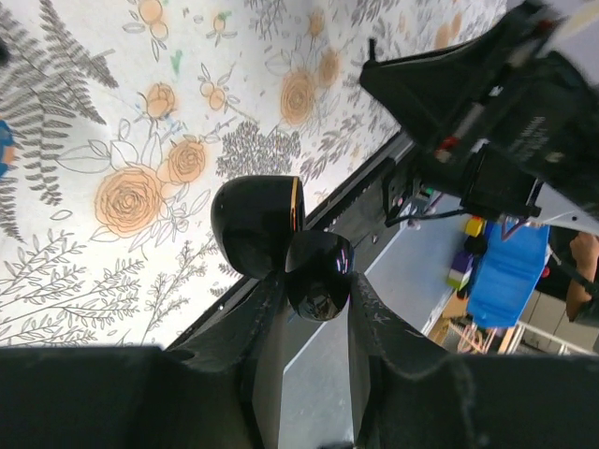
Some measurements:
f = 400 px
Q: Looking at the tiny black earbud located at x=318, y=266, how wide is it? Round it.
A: 2 cm.
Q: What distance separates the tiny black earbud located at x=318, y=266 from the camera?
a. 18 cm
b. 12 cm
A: b
